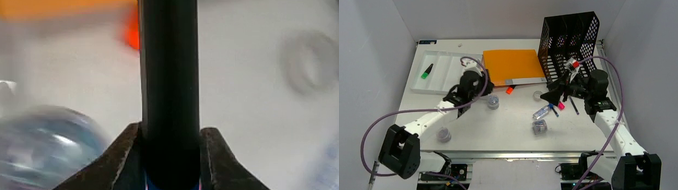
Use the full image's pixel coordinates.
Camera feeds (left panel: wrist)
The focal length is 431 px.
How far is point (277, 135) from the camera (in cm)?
35.1
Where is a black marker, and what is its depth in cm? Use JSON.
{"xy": [164, 19], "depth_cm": 10.6}
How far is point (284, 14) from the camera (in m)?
0.368
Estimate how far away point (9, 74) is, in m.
0.260
